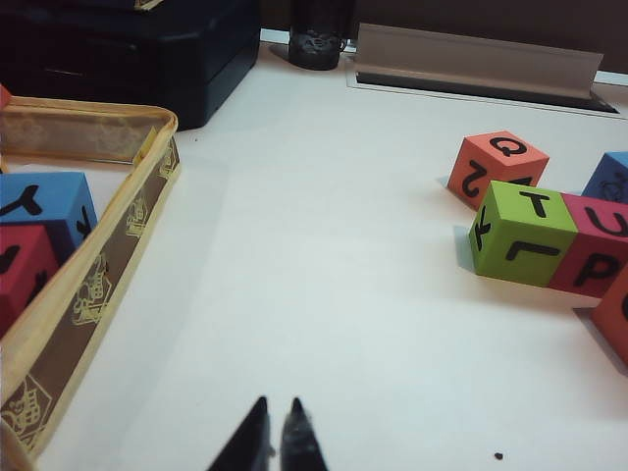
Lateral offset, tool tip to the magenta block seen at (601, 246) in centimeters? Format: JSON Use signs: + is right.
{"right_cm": 18.7}

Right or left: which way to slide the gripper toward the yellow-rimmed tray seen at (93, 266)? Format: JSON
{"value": "left"}

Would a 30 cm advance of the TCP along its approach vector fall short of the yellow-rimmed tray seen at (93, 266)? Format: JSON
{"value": false}

